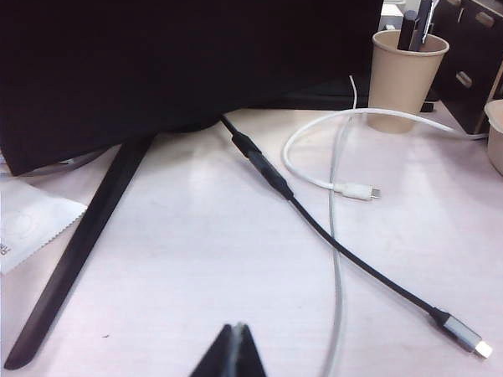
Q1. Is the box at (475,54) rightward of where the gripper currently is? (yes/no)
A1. yes

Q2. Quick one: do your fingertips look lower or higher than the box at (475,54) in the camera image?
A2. lower

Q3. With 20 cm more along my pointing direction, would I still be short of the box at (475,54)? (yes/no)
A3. yes

